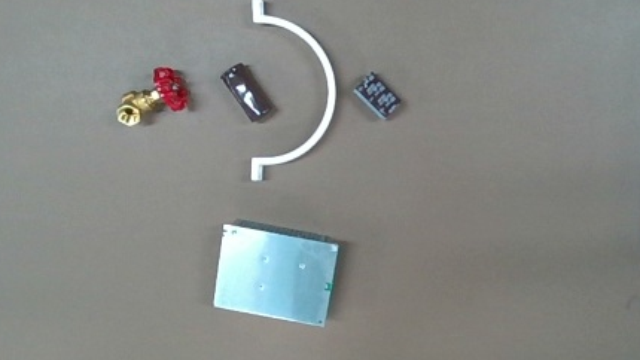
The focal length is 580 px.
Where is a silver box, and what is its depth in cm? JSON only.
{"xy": [274, 271], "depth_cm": 64.8}
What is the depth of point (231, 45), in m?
0.647
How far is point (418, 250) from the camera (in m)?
0.672
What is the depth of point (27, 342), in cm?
72.1
